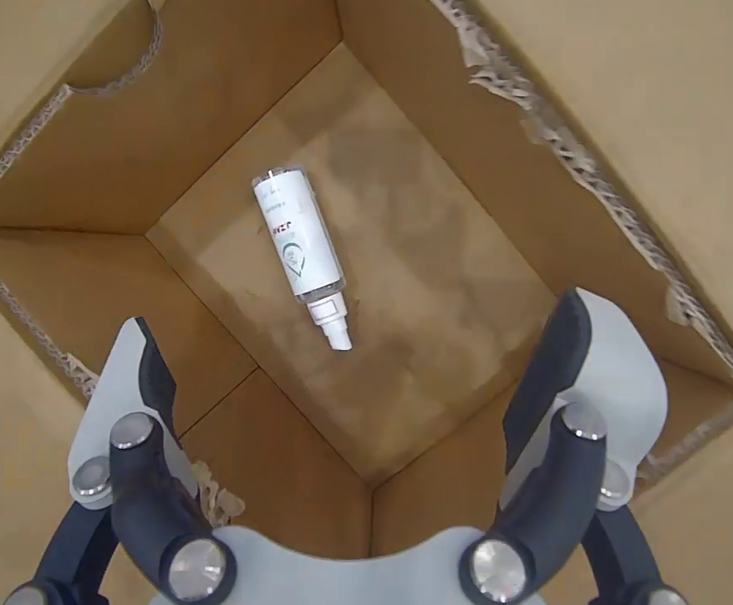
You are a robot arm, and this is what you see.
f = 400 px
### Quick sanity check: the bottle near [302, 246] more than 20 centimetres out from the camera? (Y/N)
Y.

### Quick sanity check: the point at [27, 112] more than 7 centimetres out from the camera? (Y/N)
Y.

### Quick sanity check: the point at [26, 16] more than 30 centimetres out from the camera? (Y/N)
N.

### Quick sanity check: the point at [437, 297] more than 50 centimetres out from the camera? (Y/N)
N.

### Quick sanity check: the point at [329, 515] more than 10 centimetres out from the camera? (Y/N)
Y.

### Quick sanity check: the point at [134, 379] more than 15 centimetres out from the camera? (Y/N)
N.

